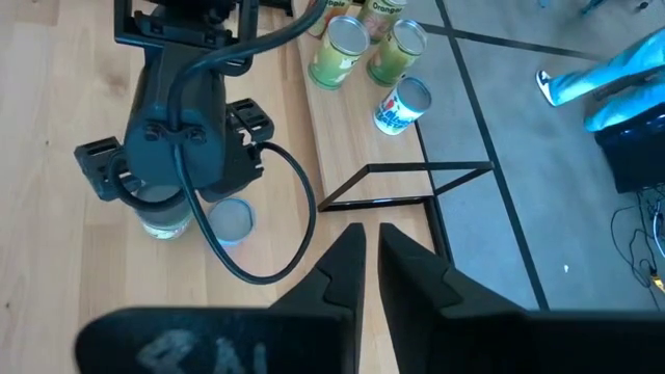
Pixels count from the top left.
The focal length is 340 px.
Tell me the distance from the viewpoint to the spot at (471, 55). Don't use digits.
two hundred twenty-four centimetres
In this picture, how far from the camera is the spot at (415, 269)? Don't use digits.
seven centimetres
How far back from the lens is the spot at (416, 17)? Don't use digits.
two hundred twenty centimetres
Estimate the camera's range to the spot at (421, 101). Don't use digits.
fifty-four centimetres
Compare the depth of the spot at (566, 220) and the spot at (608, 158); which is closer to the camera?
the spot at (566, 220)
